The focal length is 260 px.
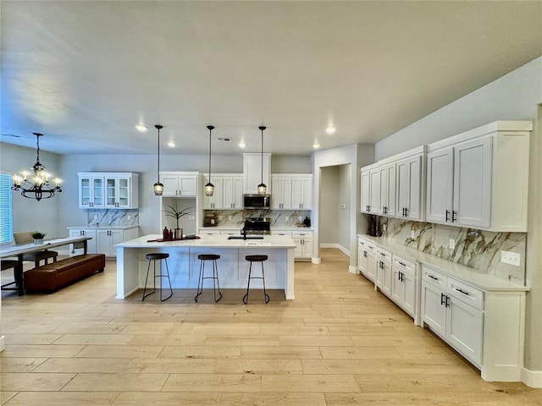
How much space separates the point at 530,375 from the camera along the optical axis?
2332mm

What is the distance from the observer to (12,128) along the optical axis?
4.73m

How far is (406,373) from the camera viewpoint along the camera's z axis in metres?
2.52

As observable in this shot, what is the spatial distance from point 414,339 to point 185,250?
383 centimetres

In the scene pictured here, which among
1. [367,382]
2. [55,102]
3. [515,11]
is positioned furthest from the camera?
[55,102]

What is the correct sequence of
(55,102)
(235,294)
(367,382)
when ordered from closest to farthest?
(367,382) < (55,102) < (235,294)

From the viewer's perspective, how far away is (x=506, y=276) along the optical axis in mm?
2551

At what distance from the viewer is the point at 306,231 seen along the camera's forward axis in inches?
270

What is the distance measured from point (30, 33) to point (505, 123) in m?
4.12

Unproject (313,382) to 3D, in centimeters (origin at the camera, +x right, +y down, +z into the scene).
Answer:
(39, 166, 237)

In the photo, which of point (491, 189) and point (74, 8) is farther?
point (491, 189)

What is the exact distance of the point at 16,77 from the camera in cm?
273

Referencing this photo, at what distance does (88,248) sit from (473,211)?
824cm

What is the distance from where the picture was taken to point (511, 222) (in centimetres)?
239

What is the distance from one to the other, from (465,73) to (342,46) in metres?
1.42

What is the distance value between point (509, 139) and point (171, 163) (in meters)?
7.21

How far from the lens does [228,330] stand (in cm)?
331

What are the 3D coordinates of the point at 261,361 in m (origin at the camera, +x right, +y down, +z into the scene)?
(-0.10, 1.66, 2.68)

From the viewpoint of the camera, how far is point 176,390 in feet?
7.44

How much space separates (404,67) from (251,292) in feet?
13.2

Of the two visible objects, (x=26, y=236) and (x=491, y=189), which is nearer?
(x=491, y=189)

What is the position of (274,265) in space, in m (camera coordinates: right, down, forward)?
(0.07, 1.17, 4.83)

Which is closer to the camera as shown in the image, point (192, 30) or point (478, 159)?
point (192, 30)
